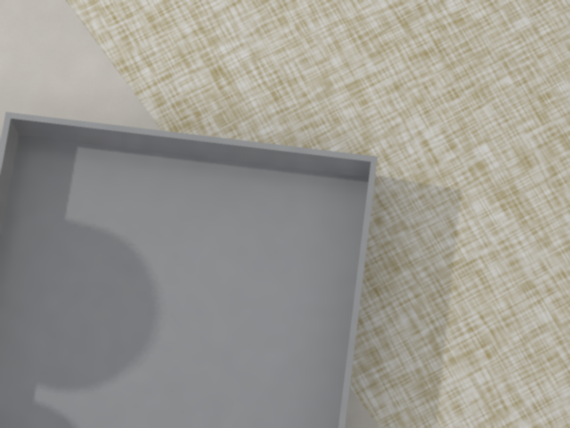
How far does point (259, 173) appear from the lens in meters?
0.851

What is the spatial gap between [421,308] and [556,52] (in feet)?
0.490

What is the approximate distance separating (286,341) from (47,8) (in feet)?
0.693

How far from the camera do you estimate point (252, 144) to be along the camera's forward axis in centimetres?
82.9

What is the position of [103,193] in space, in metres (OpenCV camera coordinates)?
(-0.089, -0.010, 0.849)

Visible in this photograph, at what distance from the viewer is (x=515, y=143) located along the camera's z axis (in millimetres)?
858

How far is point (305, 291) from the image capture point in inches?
32.85

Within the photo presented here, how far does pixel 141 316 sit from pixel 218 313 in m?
0.037

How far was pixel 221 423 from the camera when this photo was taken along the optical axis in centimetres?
81.7

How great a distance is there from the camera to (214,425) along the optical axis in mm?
817

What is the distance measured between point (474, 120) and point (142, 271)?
180 mm

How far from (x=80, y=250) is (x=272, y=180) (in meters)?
0.099

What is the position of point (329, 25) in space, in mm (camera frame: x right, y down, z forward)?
(23, -95, 877)

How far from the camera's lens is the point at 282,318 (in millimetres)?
831

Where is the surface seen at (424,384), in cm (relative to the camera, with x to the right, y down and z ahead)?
(6.6, 8.1, 82.4)

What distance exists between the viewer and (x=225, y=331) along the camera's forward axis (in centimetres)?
82.9

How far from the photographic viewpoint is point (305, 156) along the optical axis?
831 millimetres
